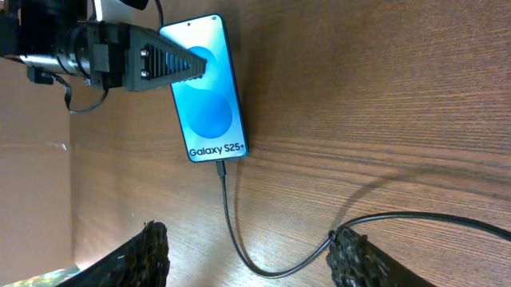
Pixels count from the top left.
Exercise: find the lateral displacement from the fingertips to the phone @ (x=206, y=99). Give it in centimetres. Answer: 5.4 centimetres to the left
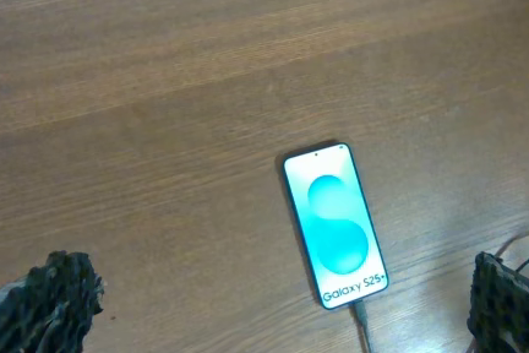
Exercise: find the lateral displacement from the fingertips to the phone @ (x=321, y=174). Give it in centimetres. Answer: 3.2 centimetres to the right
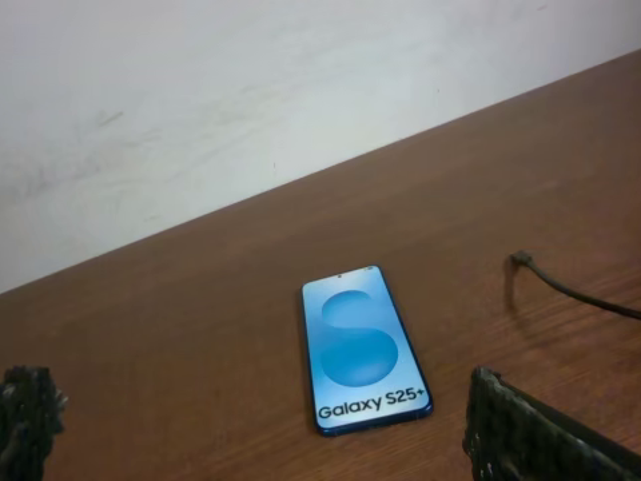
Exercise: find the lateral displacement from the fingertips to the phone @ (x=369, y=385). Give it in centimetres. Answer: 6.7 centimetres to the right
